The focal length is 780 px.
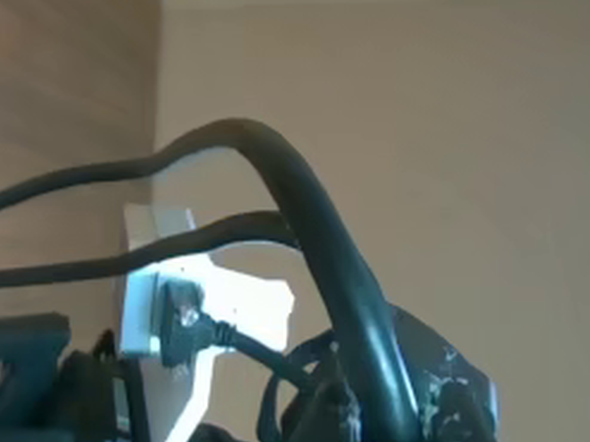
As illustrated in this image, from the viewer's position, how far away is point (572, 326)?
849 mm

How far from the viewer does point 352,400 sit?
88 millimetres

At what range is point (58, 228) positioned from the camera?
791mm

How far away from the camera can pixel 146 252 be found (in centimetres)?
24.9

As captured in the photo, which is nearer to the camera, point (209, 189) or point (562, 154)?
point (562, 154)

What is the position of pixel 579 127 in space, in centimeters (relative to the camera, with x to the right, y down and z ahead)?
(32.9, -10.7, 86.0)

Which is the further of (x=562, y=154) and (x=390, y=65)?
(x=390, y=65)

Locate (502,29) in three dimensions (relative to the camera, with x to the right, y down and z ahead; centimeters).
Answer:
(24.9, -22.9, 89.0)

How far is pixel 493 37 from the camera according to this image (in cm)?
89.3

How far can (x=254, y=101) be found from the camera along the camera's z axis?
37.83 inches

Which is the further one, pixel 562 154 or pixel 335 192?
pixel 335 192

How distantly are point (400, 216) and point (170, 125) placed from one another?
31.0 cm

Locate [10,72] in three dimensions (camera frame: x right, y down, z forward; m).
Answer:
(-0.249, -0.133, 0.712)

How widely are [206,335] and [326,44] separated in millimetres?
738

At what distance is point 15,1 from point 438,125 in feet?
1.533

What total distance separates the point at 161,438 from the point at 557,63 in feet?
2.453

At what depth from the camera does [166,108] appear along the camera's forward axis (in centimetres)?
99.0

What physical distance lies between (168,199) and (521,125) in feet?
1.439

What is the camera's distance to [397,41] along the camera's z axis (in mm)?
922

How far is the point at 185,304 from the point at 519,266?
68.4 cm

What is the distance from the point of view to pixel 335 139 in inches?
36.69
